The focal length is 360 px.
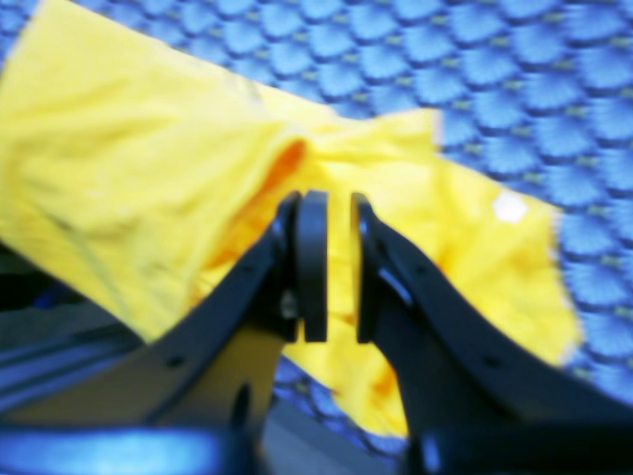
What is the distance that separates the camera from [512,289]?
196 mm

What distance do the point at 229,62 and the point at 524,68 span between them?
0.19 m

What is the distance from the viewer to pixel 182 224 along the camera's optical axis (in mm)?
209

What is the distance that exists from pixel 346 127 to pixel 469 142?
7.4 cm

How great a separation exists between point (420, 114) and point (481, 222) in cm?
7.4

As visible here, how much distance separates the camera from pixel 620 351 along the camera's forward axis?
7.46 inches

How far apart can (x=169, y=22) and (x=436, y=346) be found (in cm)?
29.2

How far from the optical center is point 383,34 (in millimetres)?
222

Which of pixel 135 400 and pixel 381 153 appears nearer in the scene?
pixel 135 400

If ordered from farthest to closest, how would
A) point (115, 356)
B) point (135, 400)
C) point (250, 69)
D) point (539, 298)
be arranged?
point (115, 356) > point (250, 69) > point (539, 298) > point (135, 400)

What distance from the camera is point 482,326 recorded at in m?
0.07

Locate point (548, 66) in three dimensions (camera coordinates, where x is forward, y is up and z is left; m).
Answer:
(0.196, 0.097, -0.132)

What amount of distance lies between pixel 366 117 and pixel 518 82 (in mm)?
89

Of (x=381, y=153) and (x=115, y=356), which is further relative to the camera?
(x=115, y=356)

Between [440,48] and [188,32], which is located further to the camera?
[188,32]

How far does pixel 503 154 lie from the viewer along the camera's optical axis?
0.668 ft

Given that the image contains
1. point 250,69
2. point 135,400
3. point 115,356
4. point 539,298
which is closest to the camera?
point 135,400

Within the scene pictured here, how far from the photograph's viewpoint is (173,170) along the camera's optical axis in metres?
0.22

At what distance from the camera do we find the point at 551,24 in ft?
0.64

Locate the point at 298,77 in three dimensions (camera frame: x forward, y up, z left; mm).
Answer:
(236, 104, 11)

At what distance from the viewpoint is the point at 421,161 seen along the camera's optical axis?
0.674 ft

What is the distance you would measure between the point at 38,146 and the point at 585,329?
36.2 centimetres

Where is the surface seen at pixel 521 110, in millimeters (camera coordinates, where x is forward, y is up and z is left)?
(201, 73, -118)
